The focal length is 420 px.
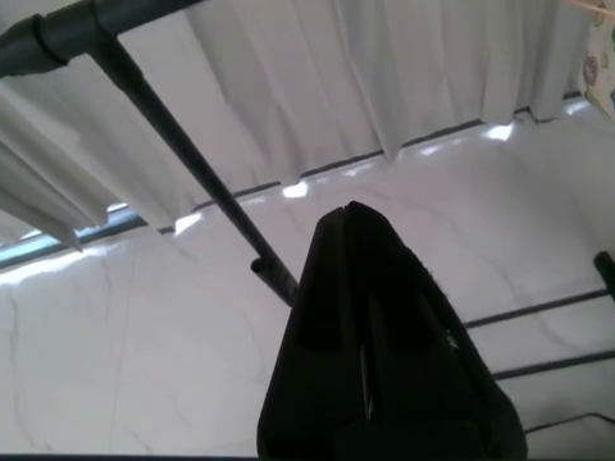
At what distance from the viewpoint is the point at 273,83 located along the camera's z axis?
1.368 metres

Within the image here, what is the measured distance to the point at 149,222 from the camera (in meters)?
1.684

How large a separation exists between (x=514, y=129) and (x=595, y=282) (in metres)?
0.622

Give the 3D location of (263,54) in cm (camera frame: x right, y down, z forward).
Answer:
(-13.4, -53.8, 127.2)

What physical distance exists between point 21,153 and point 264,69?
2.846ft

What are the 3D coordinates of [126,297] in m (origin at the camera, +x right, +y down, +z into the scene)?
(-0.718, 0.268, 1.654)

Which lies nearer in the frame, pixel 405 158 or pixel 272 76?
pixel 272 76

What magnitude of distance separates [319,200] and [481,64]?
735mm

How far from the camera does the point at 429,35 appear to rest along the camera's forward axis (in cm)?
129.3

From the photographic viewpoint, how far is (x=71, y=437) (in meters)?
1.417

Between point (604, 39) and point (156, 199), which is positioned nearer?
point (604, 39)

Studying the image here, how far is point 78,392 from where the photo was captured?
4.924 feet

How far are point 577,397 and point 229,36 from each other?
53.37 inches

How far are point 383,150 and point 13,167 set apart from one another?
1.317m

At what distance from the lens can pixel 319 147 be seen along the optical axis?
1.620m

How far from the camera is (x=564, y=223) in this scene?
1283 mm

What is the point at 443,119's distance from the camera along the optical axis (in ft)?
5.095

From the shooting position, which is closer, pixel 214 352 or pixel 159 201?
pixel 214 352

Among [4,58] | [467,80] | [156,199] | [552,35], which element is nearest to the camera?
[4,58]

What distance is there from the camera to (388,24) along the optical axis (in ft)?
4.086

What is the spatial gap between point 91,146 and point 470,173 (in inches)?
51.12

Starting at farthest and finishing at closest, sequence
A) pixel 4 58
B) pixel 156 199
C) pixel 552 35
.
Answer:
pixel 156 199 → pixel 552 35 → pixel 4 58

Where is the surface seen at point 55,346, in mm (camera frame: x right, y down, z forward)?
(-992, 458, 1637)
